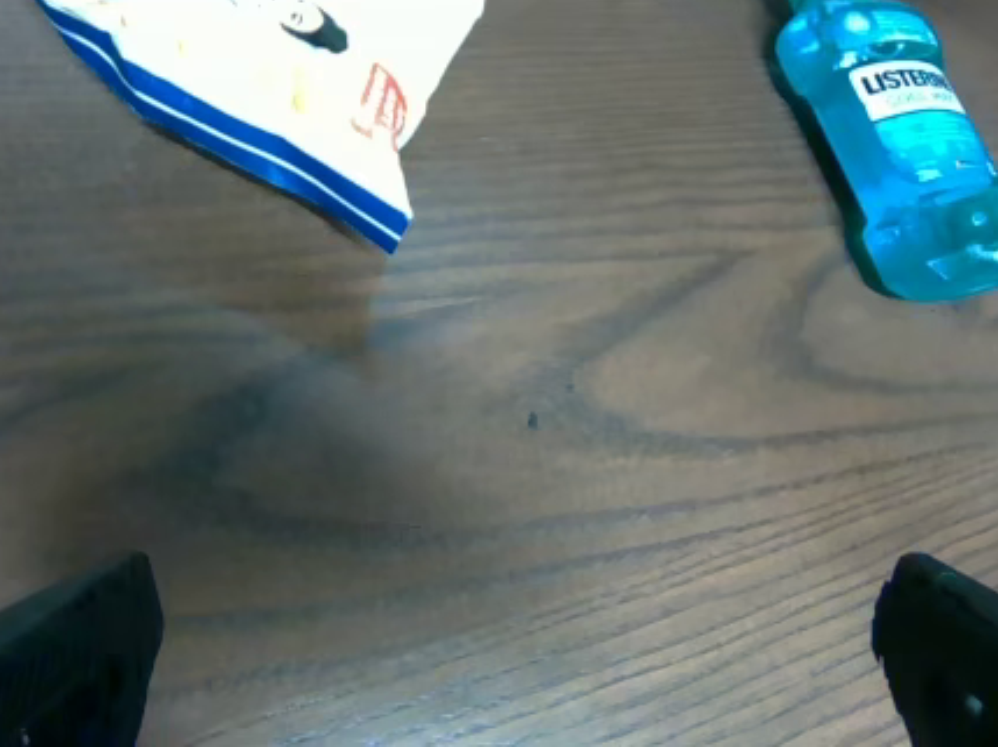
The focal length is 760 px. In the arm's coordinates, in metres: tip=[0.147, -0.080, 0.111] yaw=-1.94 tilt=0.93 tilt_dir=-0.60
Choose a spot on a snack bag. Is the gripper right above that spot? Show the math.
Snack bag: pixel (273, 24)
Going straight down, the gripper lands at: (380, 640)
Offset right in the image ≈ -0.049 m
Offset up in the image ≈ 0.152 m
Image right, in the arm's axes = (cos(yaw), sin(yaw)) = (cos(-1.94), sin(-1.94)) = (-0.361, -0.933)
Image up, in the arm's axes = (-sin(yaw), cos(yaw)) = (0.933, -0.361)
Move = offset right × image right + offset up × image up = -0.049 × (-0.361, -0.933) + 0.152 × (0.933, -0.361) = (0.160, -0.009) m
Target = tip + move = (0.147, -0.080) + (0.160, -0.009) = (0.307, -0.089) m
Length of the move = √(0.160² + (-0.009)²) = 0.160 m
Lined up (within 0.02 m)? 0.160 ≥ 0.02, so no
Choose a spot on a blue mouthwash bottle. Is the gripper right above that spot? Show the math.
Blue mouthwash bottle: pixel (952, 233)
Going straight down, the gripper lands at: (380, 640)
Offset right in the image ≈ 0.189 m
Offset up in the image ≈ 0.138 m
Image right, in the arm's axes = (cos(yaw), sin(yaw)) = (cos(-1.94), sin(-1.94)) = (-0.361, -0.933)
Image up, in the arm's axes = (-sin(yaw), cos(yaw)) = (0.933, -0.361)
Move = offset right × image right + offset up × image up = 0.189 × (-0.361, -0.933) + 0.138 × (0.933, -0.361) = (0.061, -0.226) m
Target = tip + move = (0.147, -0.080) + (0.061, -0.226) = (0.208, -0.306) m
Length of the move = √(0.061² + (-0.226)²) = 0.234 m
Lined up (within 0.02 m)? 0.234 ≥ 0.02, so no
